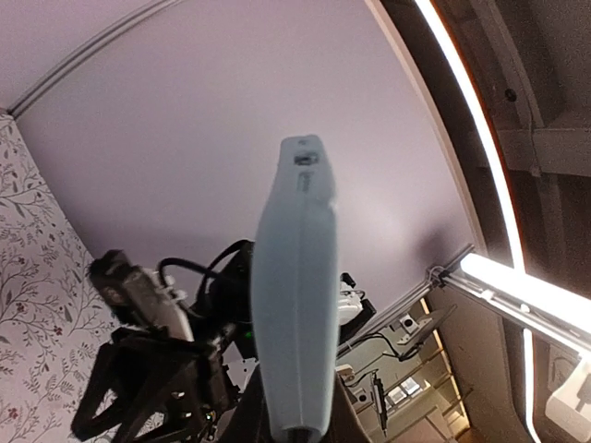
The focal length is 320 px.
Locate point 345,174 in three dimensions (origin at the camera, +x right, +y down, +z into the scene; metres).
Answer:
(0.135, -0.106, 0.784)

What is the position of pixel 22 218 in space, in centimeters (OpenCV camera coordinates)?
(-48.3, 0.2, 42.0)

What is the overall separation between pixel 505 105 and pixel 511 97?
13.8 centimetres

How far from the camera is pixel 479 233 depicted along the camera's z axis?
2.805m

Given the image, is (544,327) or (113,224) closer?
(544,327)

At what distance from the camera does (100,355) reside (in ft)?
0.666

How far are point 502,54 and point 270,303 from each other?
256.2 cm

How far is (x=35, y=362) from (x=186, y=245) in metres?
0.451

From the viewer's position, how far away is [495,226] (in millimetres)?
2654

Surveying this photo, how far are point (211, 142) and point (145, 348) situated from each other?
55.8 cm

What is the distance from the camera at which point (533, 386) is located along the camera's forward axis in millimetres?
2556

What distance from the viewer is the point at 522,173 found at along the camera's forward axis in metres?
2.145

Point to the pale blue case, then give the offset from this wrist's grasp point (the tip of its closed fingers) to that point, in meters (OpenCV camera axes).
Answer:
(295,286), offset (0.000, -0.041, -0.045)

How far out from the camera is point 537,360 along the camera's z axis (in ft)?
8.259

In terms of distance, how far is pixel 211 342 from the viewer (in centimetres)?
25.7

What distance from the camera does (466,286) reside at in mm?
735

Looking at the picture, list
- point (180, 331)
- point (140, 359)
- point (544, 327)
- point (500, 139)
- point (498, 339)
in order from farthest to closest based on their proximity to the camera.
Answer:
point (498, 339) → point (500, 139) → point (544, 327) → point (180, 331) → point (140, 359)

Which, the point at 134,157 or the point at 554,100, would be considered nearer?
the point at 134,157
